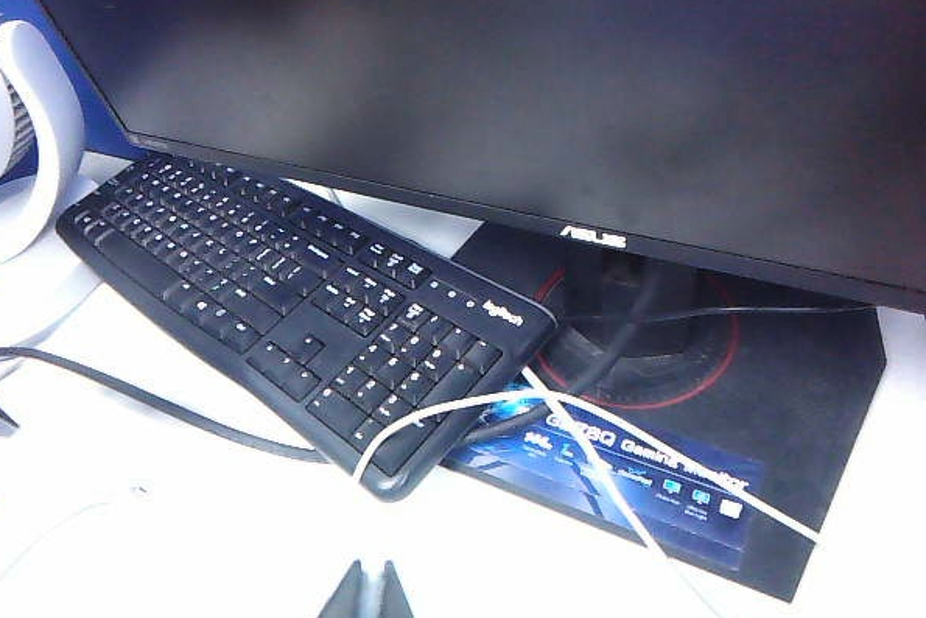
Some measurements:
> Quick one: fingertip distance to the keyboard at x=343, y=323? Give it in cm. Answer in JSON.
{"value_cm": 36.5}
